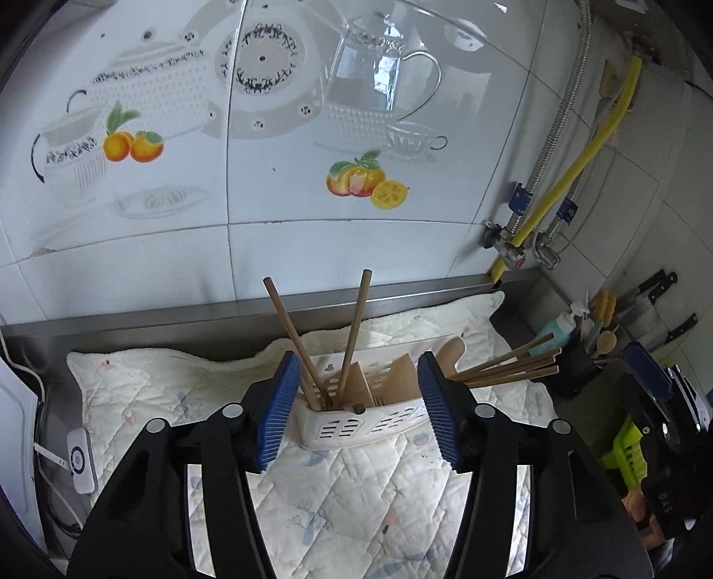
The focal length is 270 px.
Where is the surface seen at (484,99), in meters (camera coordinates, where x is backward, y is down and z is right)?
(-0.242, -0.221, 0.147)

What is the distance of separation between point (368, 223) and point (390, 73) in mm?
174

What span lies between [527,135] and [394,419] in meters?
0.420

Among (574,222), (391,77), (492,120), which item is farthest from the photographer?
(574,222)

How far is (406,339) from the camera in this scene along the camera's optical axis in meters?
0.443

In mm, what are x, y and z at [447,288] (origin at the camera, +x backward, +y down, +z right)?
(-439, 1, 146)

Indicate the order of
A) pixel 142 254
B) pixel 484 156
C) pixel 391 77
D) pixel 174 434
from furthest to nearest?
pixel 484 156
pixel 142 254
pixel 391 77
pixel 174 434

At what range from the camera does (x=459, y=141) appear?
0.905 ft

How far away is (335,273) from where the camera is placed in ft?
1.169

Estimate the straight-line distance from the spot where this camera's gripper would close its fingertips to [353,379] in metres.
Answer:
0.162

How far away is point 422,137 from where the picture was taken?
0.260 meters

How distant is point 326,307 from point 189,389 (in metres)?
0.237

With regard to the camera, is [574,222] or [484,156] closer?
[484,156]

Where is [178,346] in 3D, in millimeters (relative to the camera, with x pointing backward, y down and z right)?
(-298, 78, -238)

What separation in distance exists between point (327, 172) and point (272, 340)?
230mm

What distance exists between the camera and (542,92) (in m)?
0.246

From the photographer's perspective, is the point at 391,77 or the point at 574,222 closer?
the point at 391,77

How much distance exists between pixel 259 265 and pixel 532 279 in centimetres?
56.9

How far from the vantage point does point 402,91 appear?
21.5 centimetres

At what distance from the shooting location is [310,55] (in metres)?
0.166

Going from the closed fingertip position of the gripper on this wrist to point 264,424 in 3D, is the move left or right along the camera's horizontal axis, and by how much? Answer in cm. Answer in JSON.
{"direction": "left", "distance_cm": 2.9}

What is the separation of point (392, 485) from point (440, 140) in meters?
0.427

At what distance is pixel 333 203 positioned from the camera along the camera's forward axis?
28.3 cm

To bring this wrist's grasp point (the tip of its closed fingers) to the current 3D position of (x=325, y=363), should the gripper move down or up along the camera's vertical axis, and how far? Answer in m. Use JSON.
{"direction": "down", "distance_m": 0.041}

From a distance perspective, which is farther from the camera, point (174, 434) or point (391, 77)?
point (391, 77)

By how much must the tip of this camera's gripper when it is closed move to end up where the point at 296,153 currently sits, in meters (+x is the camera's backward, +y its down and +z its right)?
(-0.100, -0.160, -0.058)

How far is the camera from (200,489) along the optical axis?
22.4 cm
